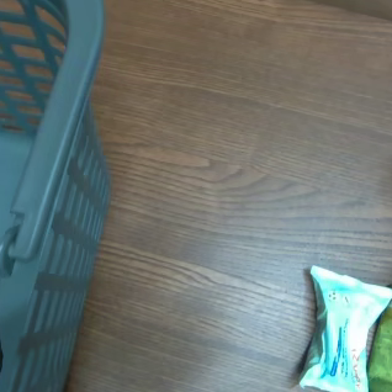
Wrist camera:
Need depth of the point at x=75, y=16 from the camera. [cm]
It's roughly 19.7cm from the lens.
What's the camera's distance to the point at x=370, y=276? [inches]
Close to 17.4in.
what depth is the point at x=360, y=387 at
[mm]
Depth: 385mm.
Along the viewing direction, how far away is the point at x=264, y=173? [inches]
The camera is 18.6in from the point at x=264, y=173.
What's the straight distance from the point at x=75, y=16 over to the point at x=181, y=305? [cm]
Straight line: 31.7cm.
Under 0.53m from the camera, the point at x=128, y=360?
yes
